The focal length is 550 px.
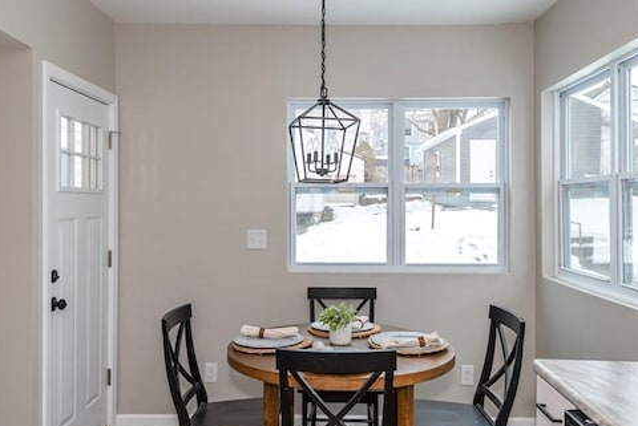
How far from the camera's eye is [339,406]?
3443 millimetres

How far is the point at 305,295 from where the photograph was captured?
11.7 ft

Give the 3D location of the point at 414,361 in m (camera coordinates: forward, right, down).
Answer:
(2.33, 0.40, 0.63)

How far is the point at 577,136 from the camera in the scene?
3.17m

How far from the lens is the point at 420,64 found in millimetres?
3576

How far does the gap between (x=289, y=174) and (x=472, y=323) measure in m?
1.53

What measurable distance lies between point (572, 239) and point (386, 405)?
186 cm

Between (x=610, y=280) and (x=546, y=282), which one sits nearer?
(x=610, y=280)

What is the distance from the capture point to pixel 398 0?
10.3 ft

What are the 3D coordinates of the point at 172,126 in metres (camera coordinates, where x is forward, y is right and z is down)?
(3.59, -0.95, -0.56)

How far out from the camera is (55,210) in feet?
9.20

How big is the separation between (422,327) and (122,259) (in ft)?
6.54

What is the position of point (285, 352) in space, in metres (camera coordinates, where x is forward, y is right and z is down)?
(1.98, -0.12, 0.50)

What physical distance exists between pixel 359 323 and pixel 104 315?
167 centimetres

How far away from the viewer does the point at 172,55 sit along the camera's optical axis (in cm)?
360

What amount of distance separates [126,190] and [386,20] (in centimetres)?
199

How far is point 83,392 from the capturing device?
3.17 meters

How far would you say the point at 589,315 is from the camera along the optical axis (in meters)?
2.81

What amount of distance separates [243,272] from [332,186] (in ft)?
2.68

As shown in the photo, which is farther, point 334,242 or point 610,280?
point 334,242
